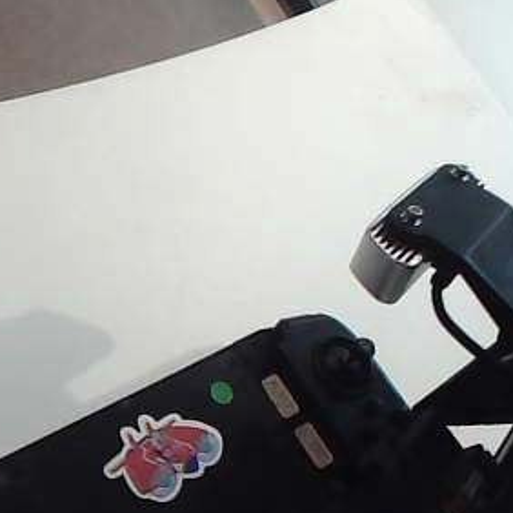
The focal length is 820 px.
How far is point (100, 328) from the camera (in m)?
0.381
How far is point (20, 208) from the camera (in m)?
0.395
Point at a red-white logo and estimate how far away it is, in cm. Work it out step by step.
Position in the image: (162, 457)
Edge pixels: (120, 438), (204, 474)
Size in pixels = √((204 − 120)² + (474 − 438)²) = 91 px
Actual size ≈ 3.7 cm
Distance from the camera = focal length × actual size / size in pixels = 820 × 3.7 / 91 = 33.3 cm
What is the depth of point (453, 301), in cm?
48.1
